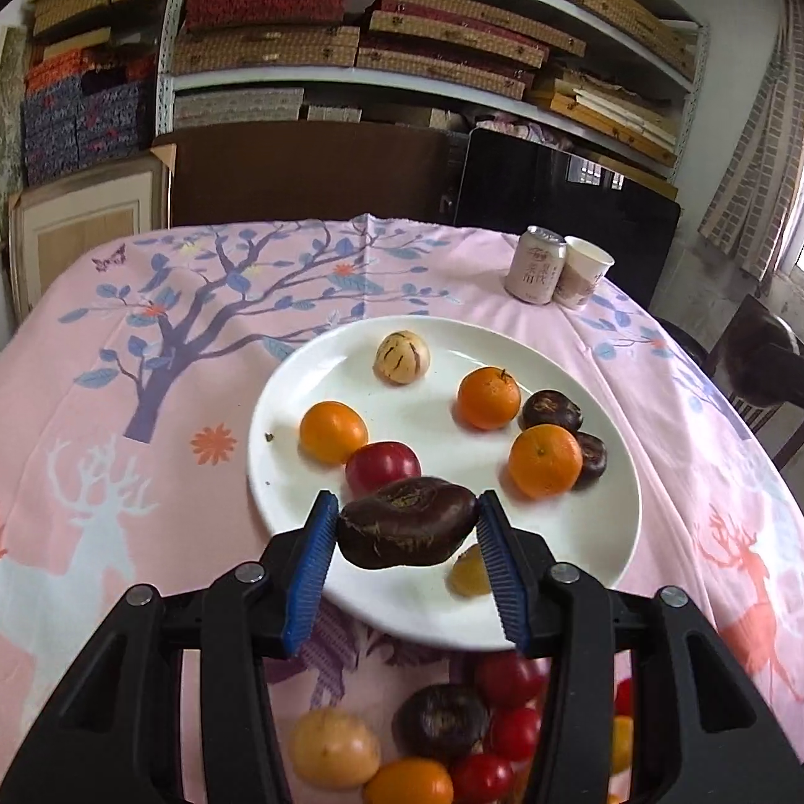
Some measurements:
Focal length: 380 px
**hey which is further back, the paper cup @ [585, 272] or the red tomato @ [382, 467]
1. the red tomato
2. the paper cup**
2.

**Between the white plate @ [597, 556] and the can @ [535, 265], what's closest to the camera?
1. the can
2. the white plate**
2.

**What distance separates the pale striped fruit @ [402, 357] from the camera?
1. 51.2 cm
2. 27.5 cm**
2.

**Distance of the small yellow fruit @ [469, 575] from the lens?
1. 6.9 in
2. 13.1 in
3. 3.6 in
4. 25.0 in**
1.

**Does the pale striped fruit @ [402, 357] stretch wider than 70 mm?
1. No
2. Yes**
1.

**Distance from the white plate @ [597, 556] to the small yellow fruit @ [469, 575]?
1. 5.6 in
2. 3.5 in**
2.

